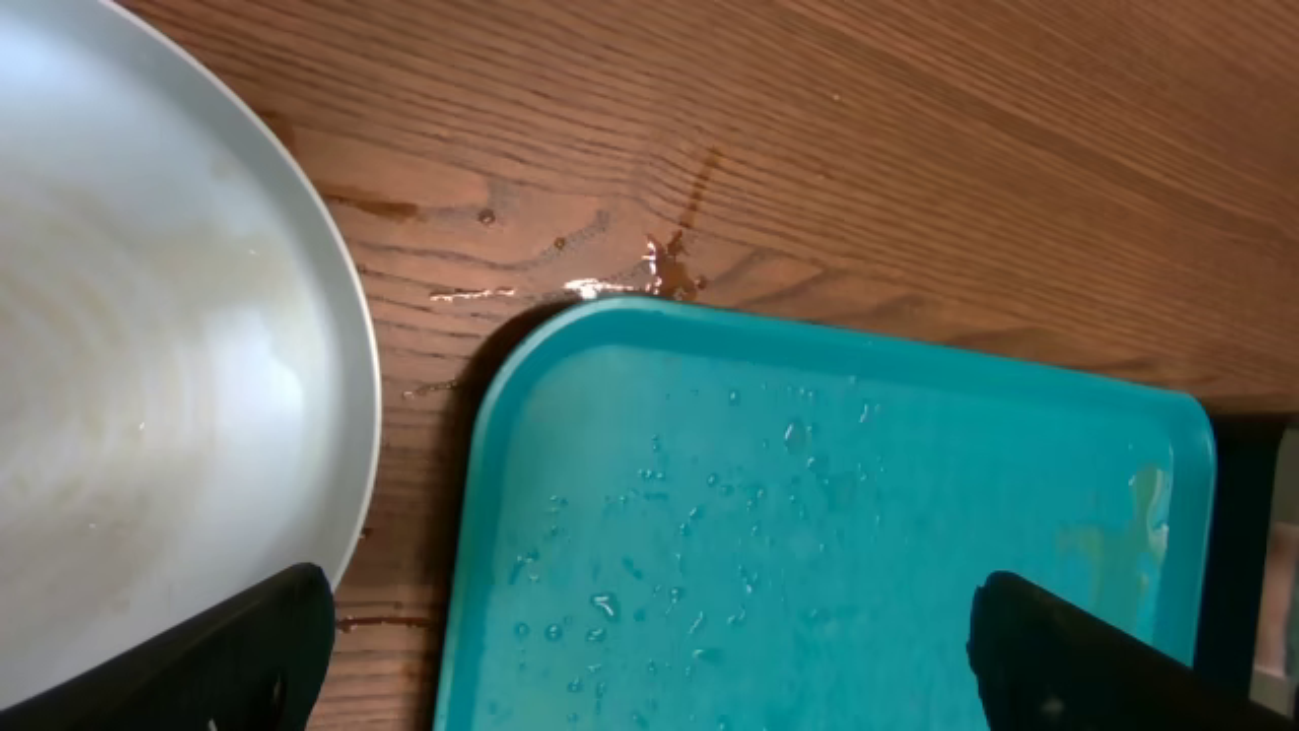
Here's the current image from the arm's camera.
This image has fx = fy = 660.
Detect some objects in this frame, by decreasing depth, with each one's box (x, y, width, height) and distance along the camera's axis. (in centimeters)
teal plastic tray: [434, 298, 782, 433]; 23.0 cm
white plate: [0, 0, 380, 707]; 16.1 cm

